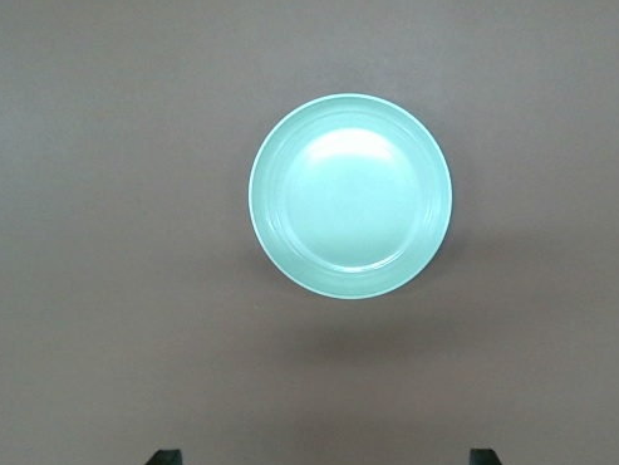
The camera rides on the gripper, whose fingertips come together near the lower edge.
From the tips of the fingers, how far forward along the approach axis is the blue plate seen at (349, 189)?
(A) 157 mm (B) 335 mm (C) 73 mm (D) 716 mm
B
